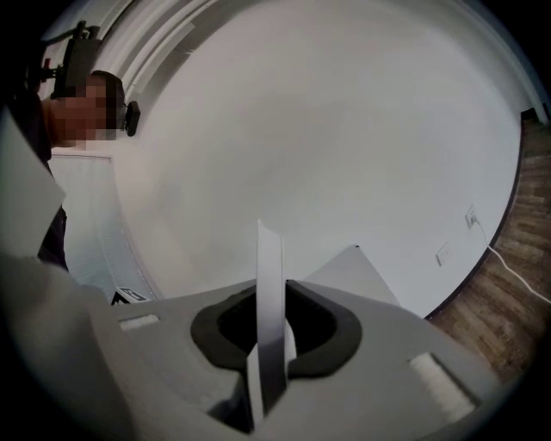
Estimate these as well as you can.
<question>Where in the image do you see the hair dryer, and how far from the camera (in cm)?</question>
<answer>I can't spot any hair dryer.</answer>
